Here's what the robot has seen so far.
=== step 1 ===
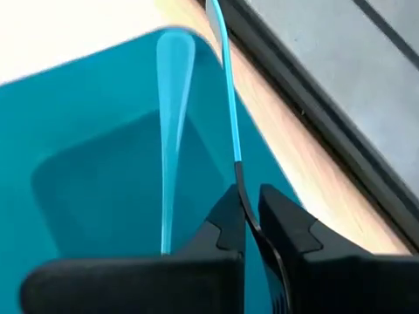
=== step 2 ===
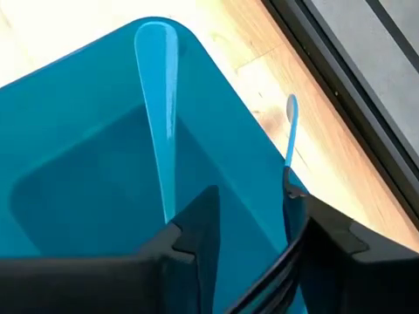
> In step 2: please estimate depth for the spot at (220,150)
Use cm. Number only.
18.4
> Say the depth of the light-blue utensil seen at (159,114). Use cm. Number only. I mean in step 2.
18.0
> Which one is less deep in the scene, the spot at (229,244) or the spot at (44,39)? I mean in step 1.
spot at (229,244)
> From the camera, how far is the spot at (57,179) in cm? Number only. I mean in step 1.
17.5
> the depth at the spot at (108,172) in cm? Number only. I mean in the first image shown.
18.1
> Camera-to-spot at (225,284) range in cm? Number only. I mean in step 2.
16.9
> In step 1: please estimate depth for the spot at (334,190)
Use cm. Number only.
20.0
